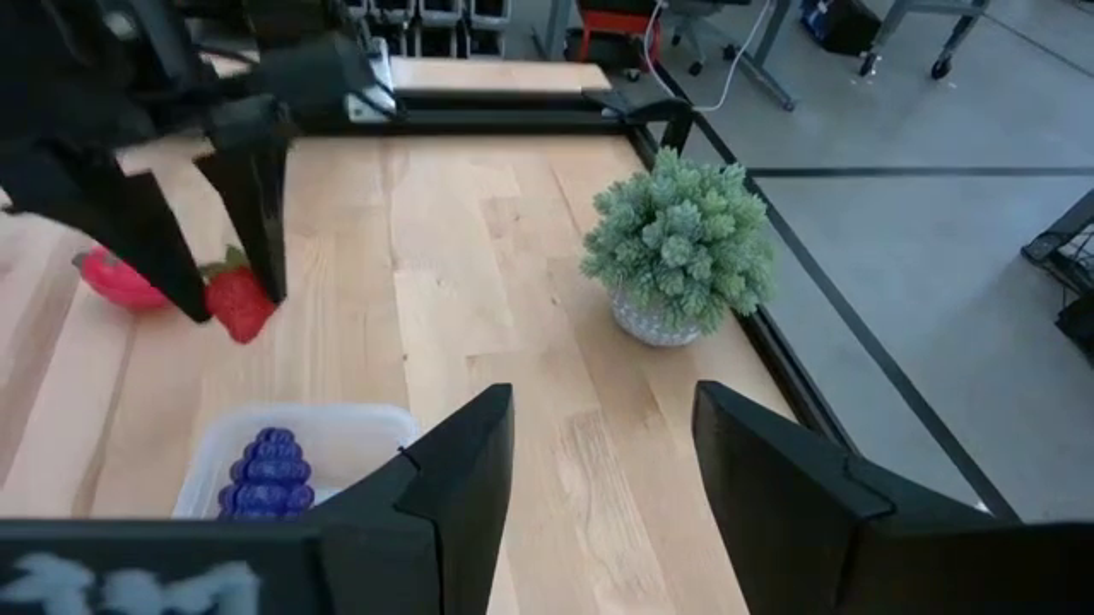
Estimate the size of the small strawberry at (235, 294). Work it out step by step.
Actual size: about 3.7 cm
Endpoints: (212, 264), (261, 329)
Size in the image = sqrt((261 - 212)^2 + (329 - 264)^2) = 81 px
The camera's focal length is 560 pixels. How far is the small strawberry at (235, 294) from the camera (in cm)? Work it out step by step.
Depth = focal length * actual size / size in the image = 560 * 3.7 / 81 = 25.6 cm
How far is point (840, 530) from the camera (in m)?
0.060
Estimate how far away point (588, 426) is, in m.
0.410
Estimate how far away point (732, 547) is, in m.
0.088
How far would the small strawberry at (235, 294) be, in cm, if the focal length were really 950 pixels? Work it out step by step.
Depth = focal length * actual size / size in the image = 950 * 3.7 / 81 = 43.4 cm
